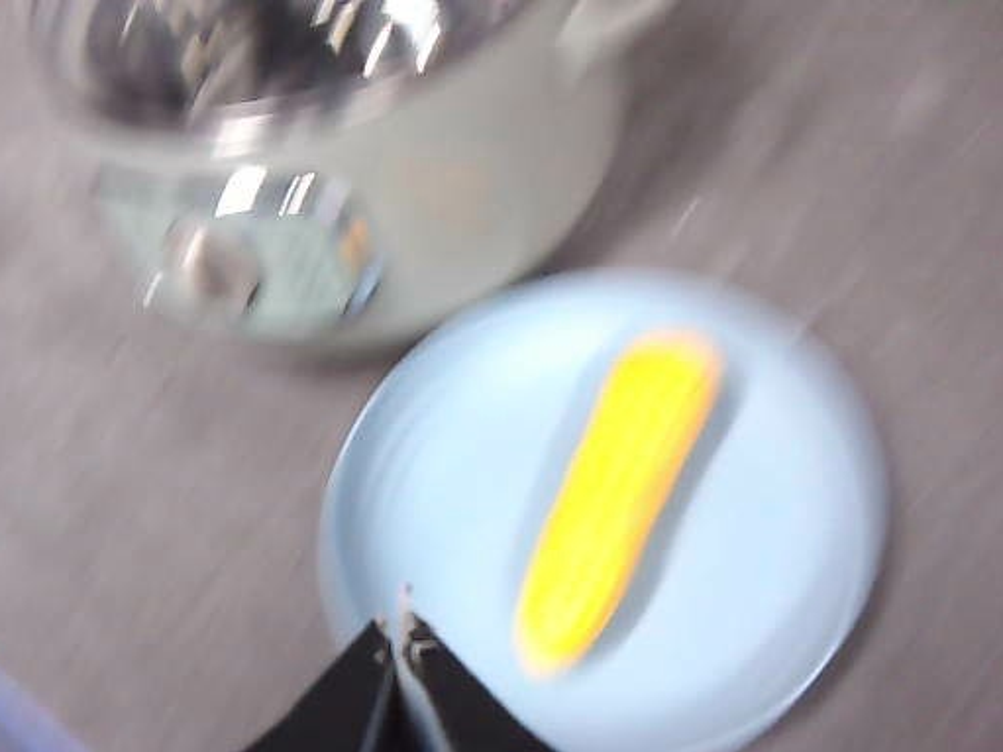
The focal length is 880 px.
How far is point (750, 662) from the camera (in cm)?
30.8
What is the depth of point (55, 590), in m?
0.40
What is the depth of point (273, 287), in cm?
35.0
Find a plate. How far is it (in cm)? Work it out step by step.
Position in the image: (776, 511)
Opposite edges: (382, 385), (848, 632)
Span in the image = sqrt((848 - 382)**2 + (632 - 385)**2) = 527 px
Physical span ~ 19.9 cm
Depth = focal length * physical span / span in the image = 880 * 19.9 / 527 = 33.2 cm
